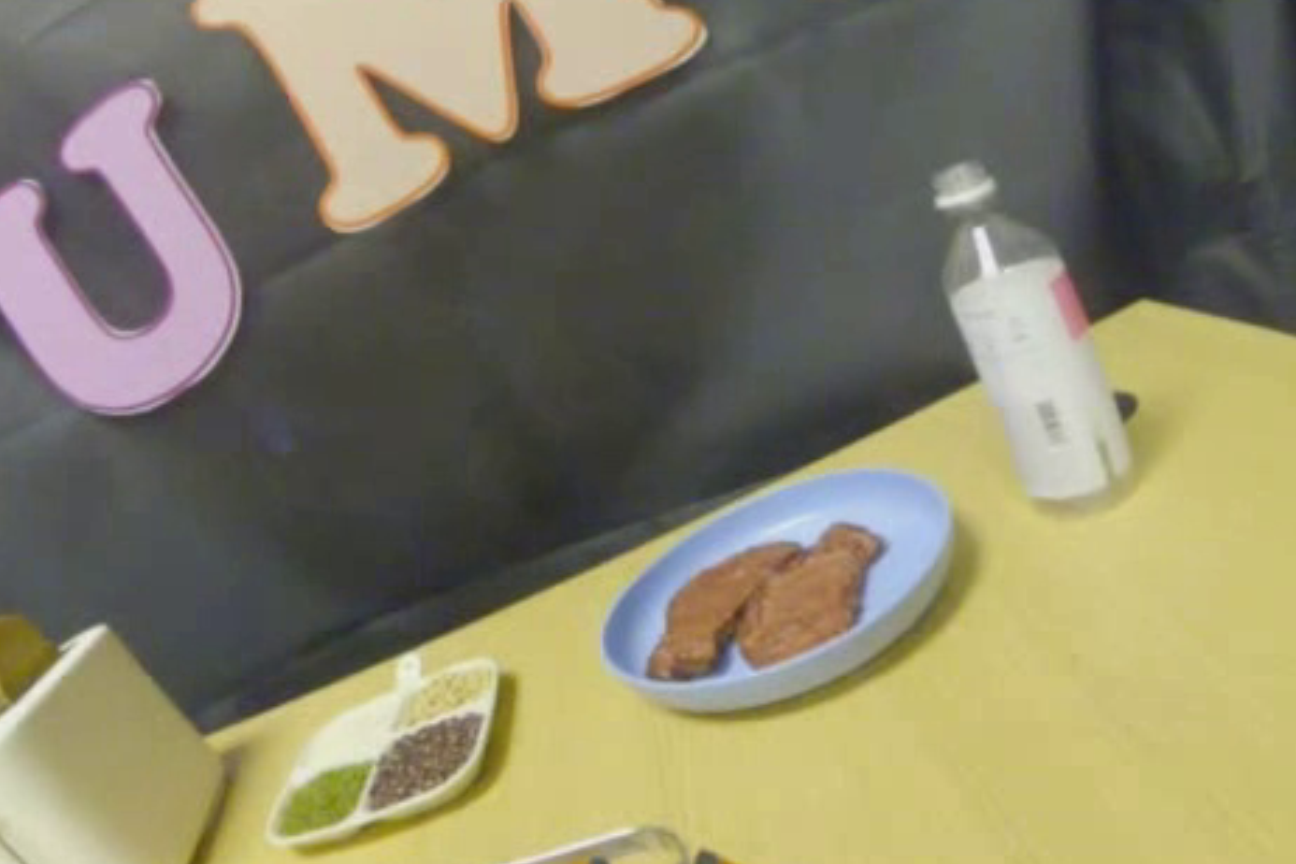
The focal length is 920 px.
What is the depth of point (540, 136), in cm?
70.3
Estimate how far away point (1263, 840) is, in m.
0.221
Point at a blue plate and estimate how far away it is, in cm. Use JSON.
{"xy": [876, 497], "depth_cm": 51.3}
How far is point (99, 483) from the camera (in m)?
0.797
